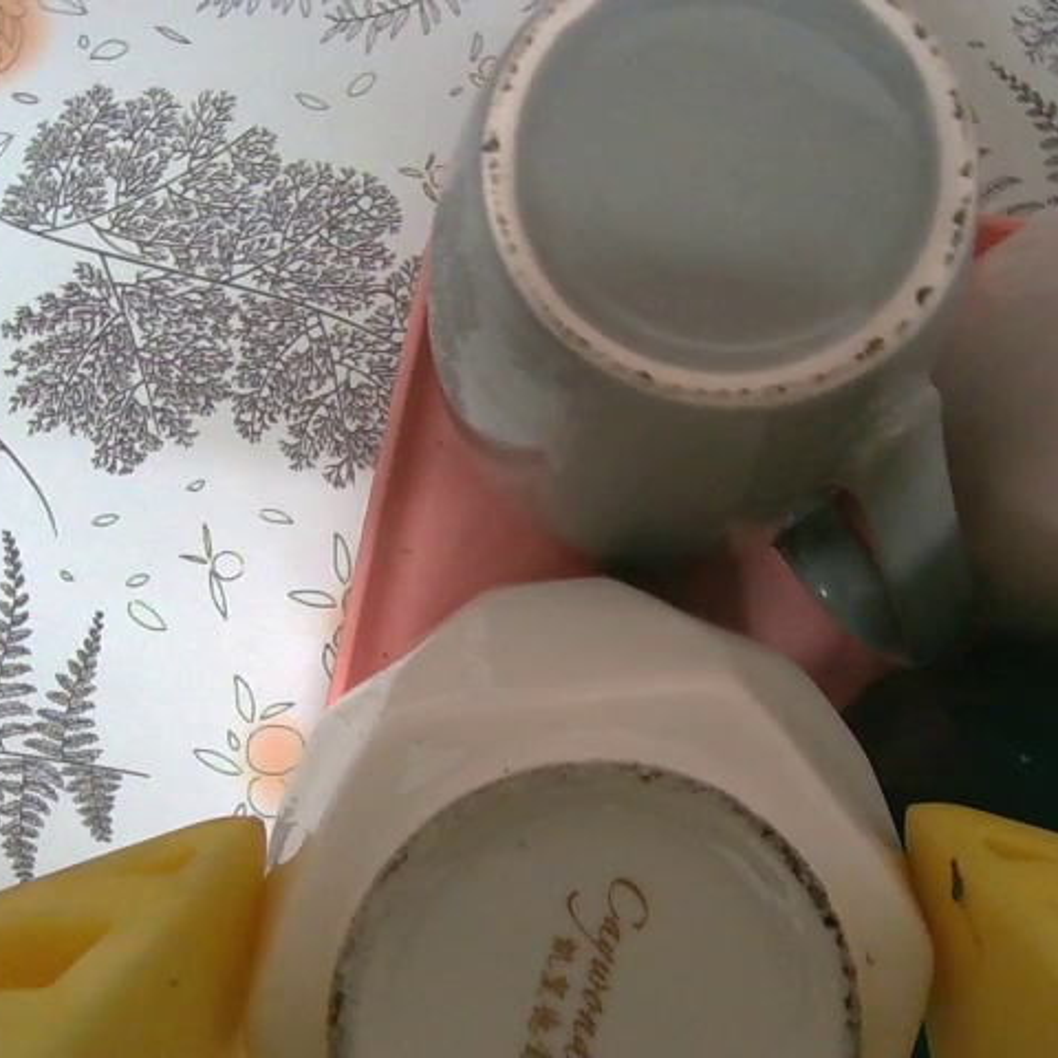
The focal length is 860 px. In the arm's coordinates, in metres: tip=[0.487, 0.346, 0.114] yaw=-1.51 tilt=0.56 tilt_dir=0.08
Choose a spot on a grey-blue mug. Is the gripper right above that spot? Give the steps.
Grey-blue mug: at (721, 199)
Spot straight below the gripper: (583, 856)
Offset right in the image ~ 0.015 m
Offset up in the image ~ 0.069 m
Image right, in the arm's axes = (cos(yaw), sin(yaw)) = (cos(-1.51), sin(-1.51)) = (0.061, -0.998)
Image up, in the arm's axes = (-sin(yaw), cos(yaw)) = (0.998, 0.061)
Move = offset right * image right + offset up * image up = 0.015 * (0.061, -0.998) + 0.069 * (0.998, 0.061) = (0.070, -0.011) m
New position = tip + move = (0.487, 0.346) + (0.070, -0.011) = (0.557, 0.335) m
Distance to move = sqrt(0.070**2 + (-0.011)**2) = 0.071 m
Lined up (within 0.02 m)? 0.071 >= 0.02, so no
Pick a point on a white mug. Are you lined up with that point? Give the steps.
White mug: at (567, 728)
Spot straight below the gripper: (583, 856)
Offset right in the image ~ -0.001 m
Offset up in the image ~ 0.016 m
Image right, in the arm's axes = (cos(yaw), sin(yaw)) = (cos(-1.51), sin(-1.51)) = (0.061, -0.998)
Image up, in the arm's axes = (-sin(yaw), cos(yaw)) = (0.998, 0.061)
Move = offset right * image right + offset up * image up = -0.001 * (0.061, -0.998) + 0.016 * (0.998, 0.061) = (0.016, 0.002) m
New position = tip + move = (0.487, 0.346) + (0.016, 0.002) = (0.503, 0.348) m
Distance to move = sqrt(0.016**2 + 0.002**2) = 0.016 m
Lined up (within 0.02 m)? 0.016 < 0.02, so yes
